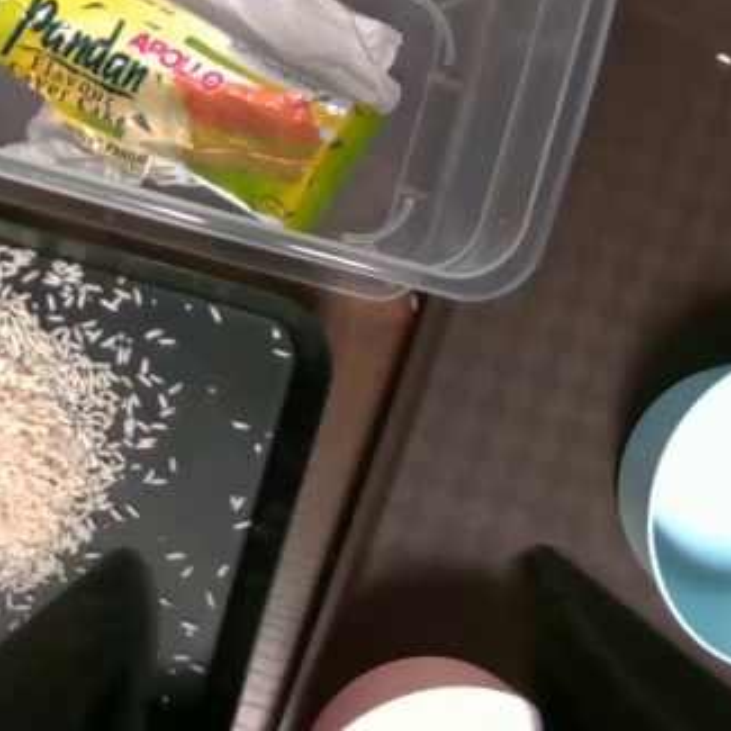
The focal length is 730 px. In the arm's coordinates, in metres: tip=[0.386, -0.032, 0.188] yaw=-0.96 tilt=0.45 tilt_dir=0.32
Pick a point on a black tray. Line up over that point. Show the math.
Black tray: at (266, 394)
Spot straight below the gripper: (252, 400)
Offset right in the picture ≈ 0.005 m
Offset up in the picture ≈ 0.002 m
Picture right, in the arm's axes = (cos(yaw), sin(yaw)) = (cos(-0.96), sin(-0.96)) = (0.574, -0.819)
Picture up, in the arm's axes = (-sin(yaw), cos(yaw)) = (0.819, 0.574)
Move = offset right × picture right + offset up × picture up = 0.005 × (0.574, -0.819) + 0.002 × (0.819, 0.574) = (0.005, -0.003) m
Goal = tip + move = (0.386, -0.032) + (0.005, -0.003) = (0.391, -0.035) m
Length of the move = √(0.005² + (-0.003)²) = 0.006 m
Lined up to begin with (within 0.02 m)? 0.006 < 0.02, so yes
